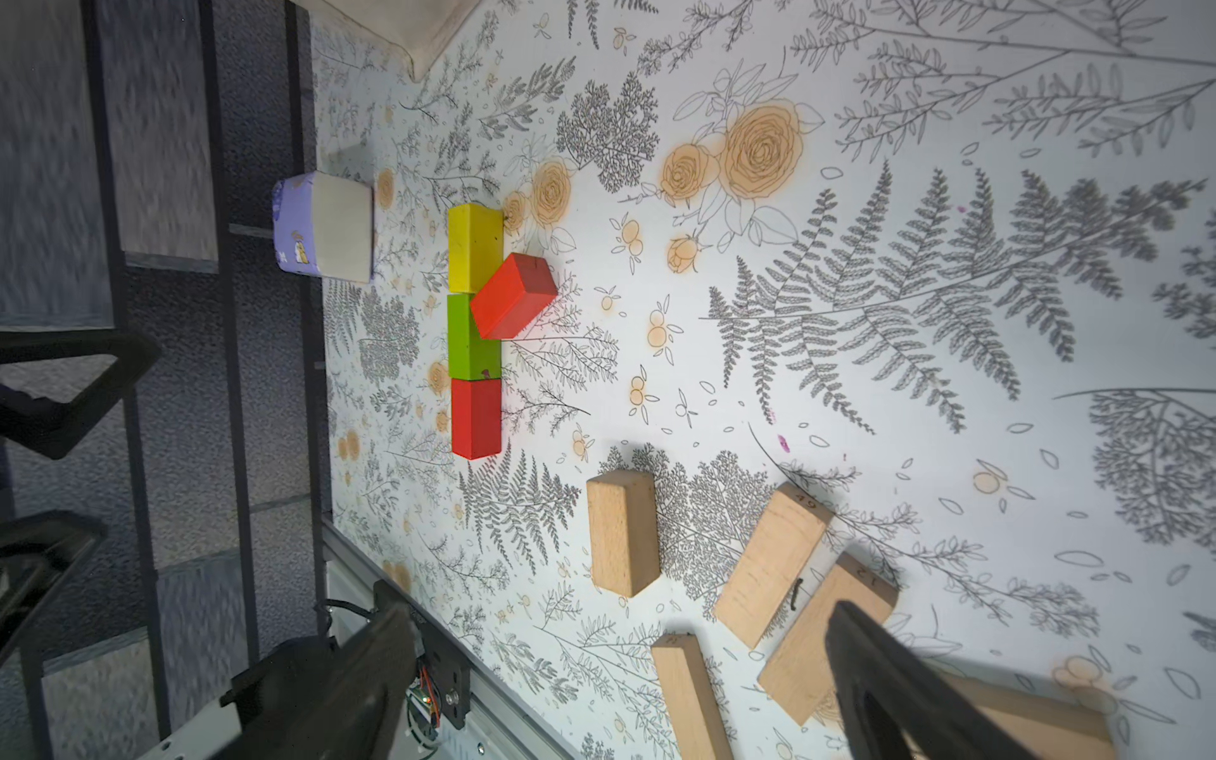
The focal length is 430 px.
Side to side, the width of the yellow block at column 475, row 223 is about 1.6 inches.
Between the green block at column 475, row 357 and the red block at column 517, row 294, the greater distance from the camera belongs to the green block.
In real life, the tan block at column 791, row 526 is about 3.0 inches long.
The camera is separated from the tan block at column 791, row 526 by 7.5 inches.
